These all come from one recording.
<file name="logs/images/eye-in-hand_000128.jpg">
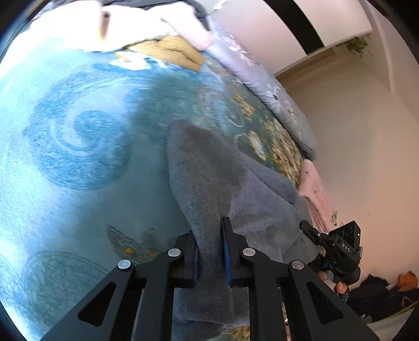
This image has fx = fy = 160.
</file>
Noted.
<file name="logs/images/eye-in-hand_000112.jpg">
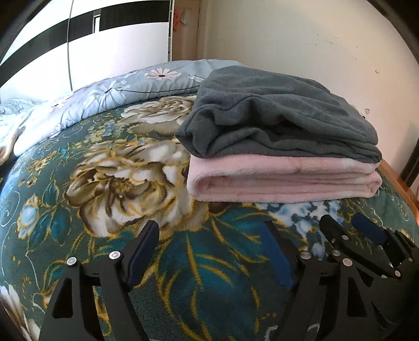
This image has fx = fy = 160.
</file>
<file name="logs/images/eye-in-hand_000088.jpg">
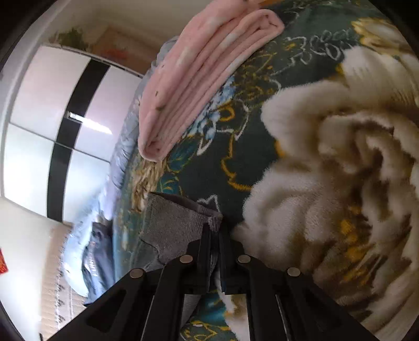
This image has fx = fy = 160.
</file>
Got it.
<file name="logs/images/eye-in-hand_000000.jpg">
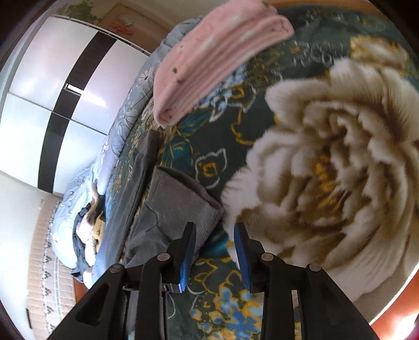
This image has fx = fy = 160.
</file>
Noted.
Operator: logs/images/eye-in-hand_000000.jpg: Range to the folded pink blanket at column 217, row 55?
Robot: Depth: 18.5 cm.
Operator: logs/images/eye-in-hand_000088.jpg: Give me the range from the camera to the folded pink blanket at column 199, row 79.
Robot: About 17.3 cm.
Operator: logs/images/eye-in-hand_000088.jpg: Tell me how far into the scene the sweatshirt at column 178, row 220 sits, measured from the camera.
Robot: The sweatshirt at column 178, row 220 sits about 14.2 cm away.
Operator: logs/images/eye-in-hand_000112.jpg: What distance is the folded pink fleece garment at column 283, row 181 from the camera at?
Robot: Estimated at 14.4 cm.
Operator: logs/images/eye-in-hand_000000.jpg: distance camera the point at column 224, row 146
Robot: Its depth is about 17.9 cm.
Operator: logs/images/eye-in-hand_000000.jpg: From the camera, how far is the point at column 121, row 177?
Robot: About 48.6 cm from the camera.
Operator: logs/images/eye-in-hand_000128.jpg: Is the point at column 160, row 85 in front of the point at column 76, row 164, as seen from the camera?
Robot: no
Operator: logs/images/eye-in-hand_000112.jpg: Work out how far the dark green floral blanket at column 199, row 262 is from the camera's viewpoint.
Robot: The dark green floral blanket at column 199, row 262 sits about 11.4 cm away.
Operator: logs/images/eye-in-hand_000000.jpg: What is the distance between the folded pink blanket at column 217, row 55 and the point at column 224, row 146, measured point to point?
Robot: About 15.1 cm apart.
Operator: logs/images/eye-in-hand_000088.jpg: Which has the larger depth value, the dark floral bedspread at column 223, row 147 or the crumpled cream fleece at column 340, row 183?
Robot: The dark floral bedspread is the farther one.
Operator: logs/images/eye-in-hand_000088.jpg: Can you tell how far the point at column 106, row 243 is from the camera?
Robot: I'd estimate 52.2 cm.
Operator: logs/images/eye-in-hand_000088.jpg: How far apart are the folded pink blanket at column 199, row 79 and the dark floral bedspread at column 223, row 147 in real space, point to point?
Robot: They're about 10.5 cm apart.
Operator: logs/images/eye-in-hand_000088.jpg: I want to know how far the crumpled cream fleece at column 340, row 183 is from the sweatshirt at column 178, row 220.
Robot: Around 12.9 cm.
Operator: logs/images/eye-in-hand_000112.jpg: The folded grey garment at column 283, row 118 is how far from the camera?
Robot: Roughly 11.9 cm.
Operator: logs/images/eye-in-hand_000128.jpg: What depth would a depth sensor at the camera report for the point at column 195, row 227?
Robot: The depth is 10.0 cm.
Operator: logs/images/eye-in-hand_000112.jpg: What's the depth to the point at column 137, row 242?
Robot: About 8.1 cm from the camera.
